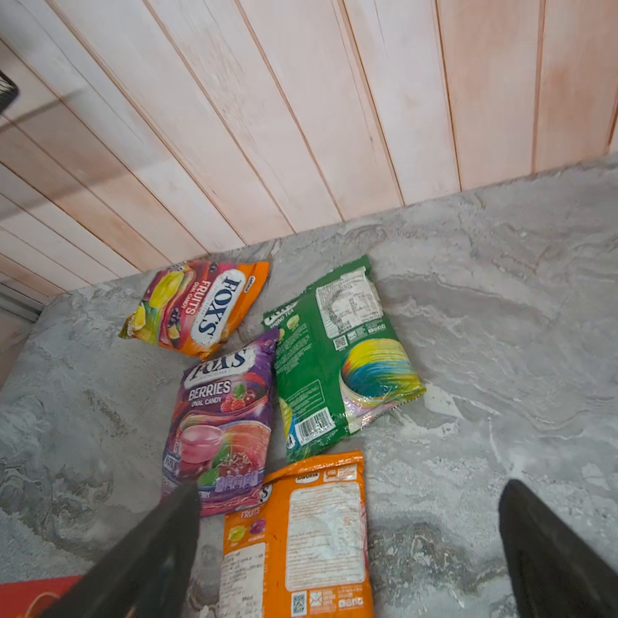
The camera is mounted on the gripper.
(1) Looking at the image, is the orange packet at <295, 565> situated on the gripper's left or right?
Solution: left
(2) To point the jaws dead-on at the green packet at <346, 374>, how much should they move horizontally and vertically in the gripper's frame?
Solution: 2 millimetres right, 102 millimetres down
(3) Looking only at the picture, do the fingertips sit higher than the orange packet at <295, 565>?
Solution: yes
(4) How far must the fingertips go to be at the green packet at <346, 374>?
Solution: 210 millimetres
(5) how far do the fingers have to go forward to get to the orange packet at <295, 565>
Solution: 81 millimetres
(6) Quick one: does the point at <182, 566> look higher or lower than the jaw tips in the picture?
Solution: lower
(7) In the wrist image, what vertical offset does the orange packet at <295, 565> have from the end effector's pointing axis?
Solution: 182 millimetres down
